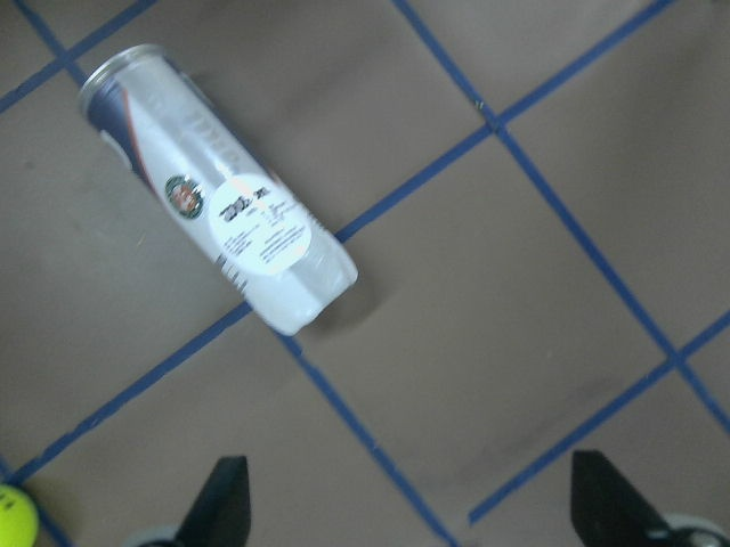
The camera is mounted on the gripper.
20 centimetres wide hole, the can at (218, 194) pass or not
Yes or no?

yes

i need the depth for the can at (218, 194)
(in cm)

33.9

